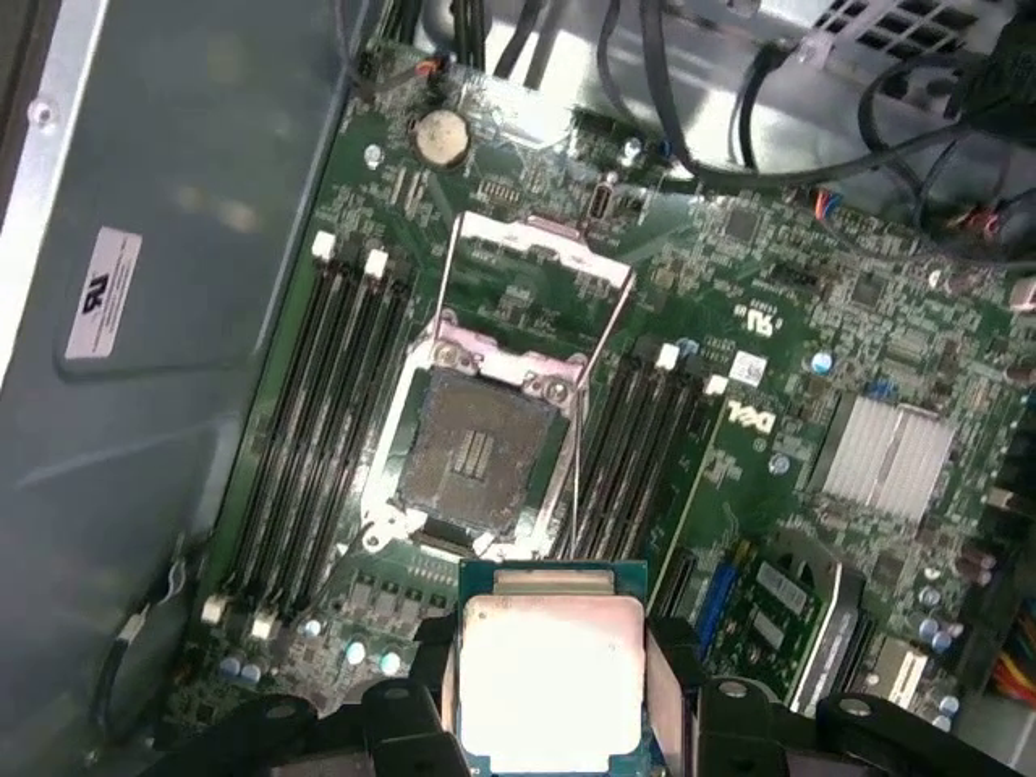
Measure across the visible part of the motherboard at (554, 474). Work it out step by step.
True span: about 31.1 cm
Endpoints: (260, 386), (964, 597)
Apparent span = sqrt((964 - 260)^2 + (597 - 386)^2) = 735 px
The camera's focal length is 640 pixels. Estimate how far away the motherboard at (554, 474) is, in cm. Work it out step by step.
Depth = focal length * true span / apparent span = 640 * 31.1 / 735 = 27.1 cm
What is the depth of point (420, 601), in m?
0.264
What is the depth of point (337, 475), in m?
0.260
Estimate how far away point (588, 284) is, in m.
0.258
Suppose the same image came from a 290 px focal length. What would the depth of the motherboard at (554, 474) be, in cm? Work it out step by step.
Depth = focal length * true span / apparent span = 290 * 31.1 / 735 = 12.3 cm
